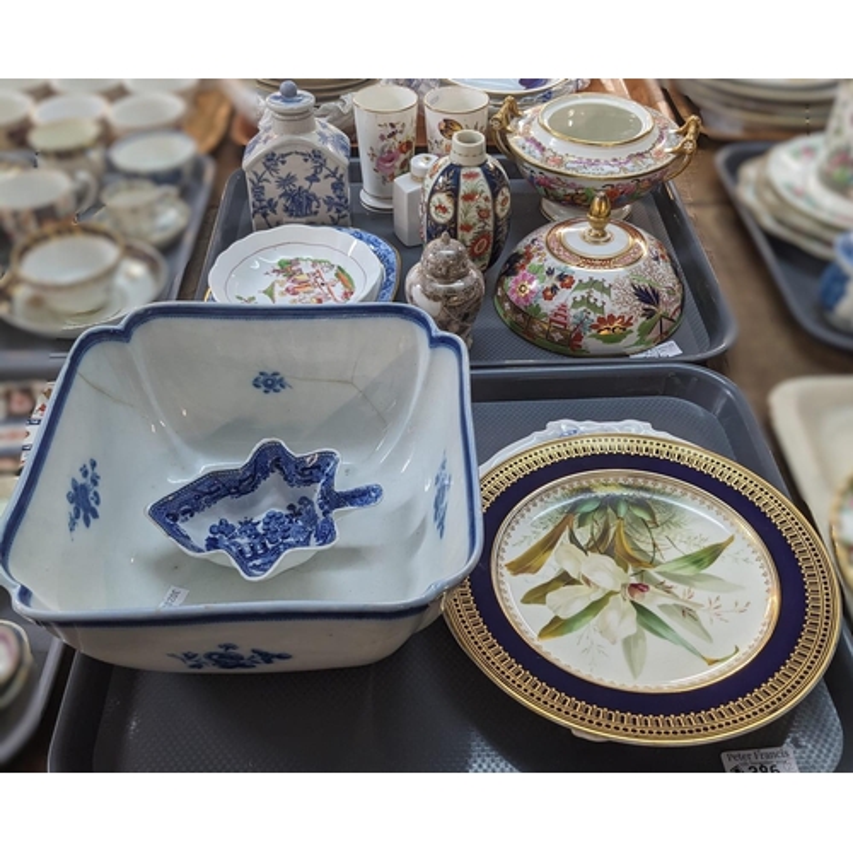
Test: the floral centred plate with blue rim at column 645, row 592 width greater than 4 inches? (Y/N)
Y.
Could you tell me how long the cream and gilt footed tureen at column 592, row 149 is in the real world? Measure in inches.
Around 6.2 inches.
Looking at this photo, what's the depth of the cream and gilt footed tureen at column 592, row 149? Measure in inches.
Around 36.6 inches.
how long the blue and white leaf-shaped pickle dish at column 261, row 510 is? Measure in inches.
Around 6.0 inches.
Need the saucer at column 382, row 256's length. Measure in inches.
Around 6.3 inches.
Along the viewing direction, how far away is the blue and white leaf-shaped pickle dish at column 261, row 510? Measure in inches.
Around 31.7 inches.
